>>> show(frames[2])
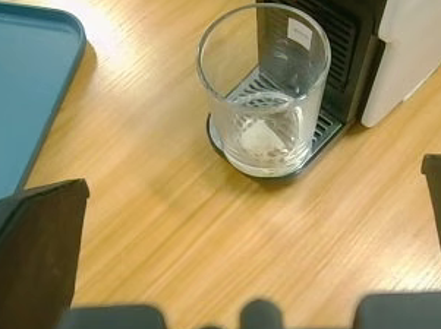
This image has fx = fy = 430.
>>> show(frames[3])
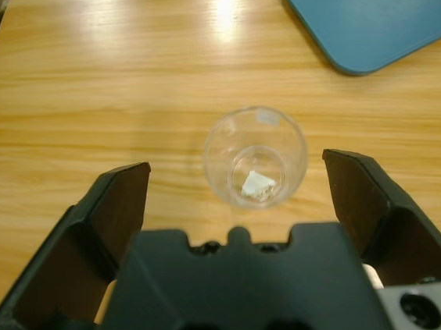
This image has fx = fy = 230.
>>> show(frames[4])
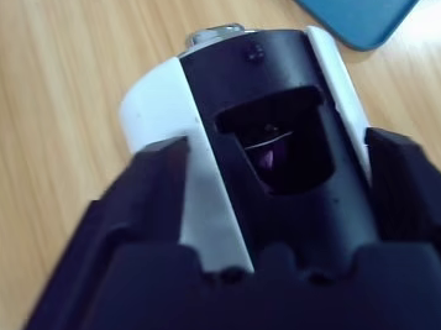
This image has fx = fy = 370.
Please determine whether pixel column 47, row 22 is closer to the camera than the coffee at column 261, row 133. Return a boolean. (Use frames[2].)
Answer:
False
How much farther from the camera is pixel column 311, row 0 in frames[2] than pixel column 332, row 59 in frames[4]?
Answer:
11.5 cm.
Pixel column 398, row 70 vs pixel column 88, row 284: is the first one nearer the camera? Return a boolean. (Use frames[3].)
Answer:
False
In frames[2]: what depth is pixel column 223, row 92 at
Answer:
Roughly 29.7 cm.
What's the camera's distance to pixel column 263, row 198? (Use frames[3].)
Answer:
Roughly 22.3 cm.
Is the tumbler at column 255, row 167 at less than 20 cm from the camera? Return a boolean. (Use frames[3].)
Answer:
False
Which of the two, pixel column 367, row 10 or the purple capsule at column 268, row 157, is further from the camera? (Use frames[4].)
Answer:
Pixel column 367, row 10.
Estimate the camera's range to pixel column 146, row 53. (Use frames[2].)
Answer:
Roughly 39.3 cm.
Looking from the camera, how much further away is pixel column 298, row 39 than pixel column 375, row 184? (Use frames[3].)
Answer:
Roughly 18.7 cm.
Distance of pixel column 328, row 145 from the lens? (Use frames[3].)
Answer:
Roughly 22.9 cm.
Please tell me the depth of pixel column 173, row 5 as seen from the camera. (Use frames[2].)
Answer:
Roughly 41.9 cm.
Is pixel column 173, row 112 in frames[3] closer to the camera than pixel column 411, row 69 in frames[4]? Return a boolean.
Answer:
True
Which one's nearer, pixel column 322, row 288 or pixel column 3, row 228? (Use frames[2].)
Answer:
Pixel column 3, row 228.
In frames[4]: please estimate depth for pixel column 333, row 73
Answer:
Roughly 13.1 cm.
